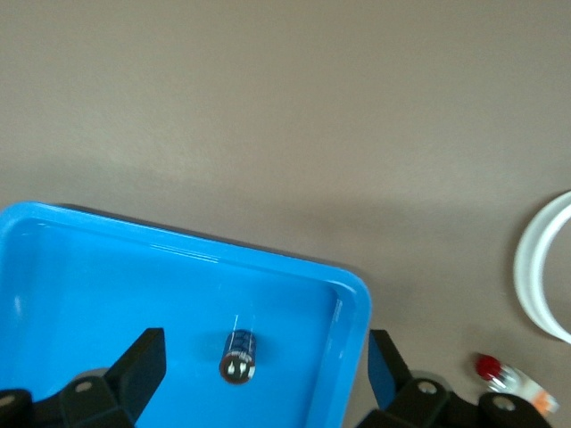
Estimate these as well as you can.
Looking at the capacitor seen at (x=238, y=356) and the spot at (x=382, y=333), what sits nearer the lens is the spot at (x=382, y=333).
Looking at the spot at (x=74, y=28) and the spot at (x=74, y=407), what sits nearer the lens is the spot at (x=74, y=407).
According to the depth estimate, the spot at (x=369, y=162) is 32.7 cm from the camera.
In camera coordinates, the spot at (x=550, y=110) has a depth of 33.4 cm.
